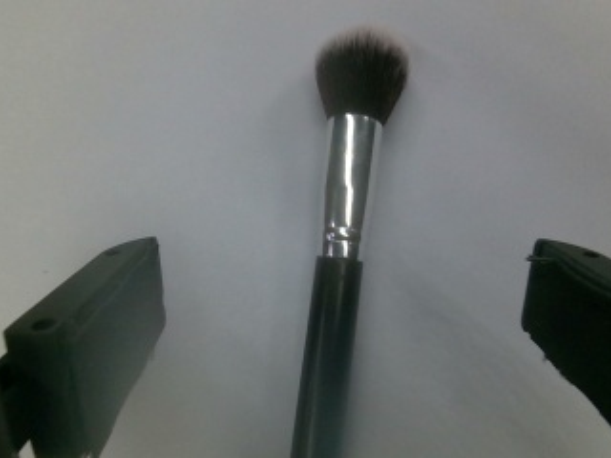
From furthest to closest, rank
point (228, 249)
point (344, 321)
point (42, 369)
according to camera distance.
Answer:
point (228, 249) > point (344, 321) > point (42, 369)

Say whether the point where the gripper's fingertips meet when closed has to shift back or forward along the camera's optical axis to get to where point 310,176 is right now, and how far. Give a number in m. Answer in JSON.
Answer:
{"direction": "forward", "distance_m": 0.052}

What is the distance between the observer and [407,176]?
16.1 centimetres

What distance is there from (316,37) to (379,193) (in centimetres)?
7.3

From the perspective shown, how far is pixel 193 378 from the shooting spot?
6.11 inches

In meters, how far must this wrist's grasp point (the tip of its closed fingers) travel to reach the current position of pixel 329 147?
0.05

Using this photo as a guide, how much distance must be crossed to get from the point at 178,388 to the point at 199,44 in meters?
0.14

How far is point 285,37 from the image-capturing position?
0.576 ft

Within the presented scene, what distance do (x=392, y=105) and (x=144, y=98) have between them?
0.10 meters

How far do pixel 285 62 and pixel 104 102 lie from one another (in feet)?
0.27

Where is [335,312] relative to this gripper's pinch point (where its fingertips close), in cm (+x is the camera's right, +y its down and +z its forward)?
(0.1, 2.1, 2.7)

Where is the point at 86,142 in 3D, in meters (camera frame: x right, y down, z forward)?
(-0.094, -0.037, 0.177)

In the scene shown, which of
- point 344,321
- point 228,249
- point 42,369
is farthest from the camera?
point 228,249

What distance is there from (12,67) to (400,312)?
0.20 meters

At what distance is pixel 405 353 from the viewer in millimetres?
150

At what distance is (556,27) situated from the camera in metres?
0.16

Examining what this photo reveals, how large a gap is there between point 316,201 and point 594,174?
10.4 cm

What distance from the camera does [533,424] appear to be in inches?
5.54

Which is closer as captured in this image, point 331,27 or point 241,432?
point 241,432

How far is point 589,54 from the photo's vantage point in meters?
0.16

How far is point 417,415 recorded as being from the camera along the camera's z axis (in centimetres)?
14.5

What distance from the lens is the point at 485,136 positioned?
0.16 m

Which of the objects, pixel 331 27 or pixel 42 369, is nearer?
pixel 42 369

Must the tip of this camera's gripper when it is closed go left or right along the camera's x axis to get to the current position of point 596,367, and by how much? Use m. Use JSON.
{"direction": "right", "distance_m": 0.046}

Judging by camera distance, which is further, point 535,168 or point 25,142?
point 25,142

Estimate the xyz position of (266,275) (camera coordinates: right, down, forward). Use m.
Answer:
(-0.015, 0.018, 0.159)

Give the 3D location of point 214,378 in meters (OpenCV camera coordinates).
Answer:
(-0.034, 0.056, 0.155)
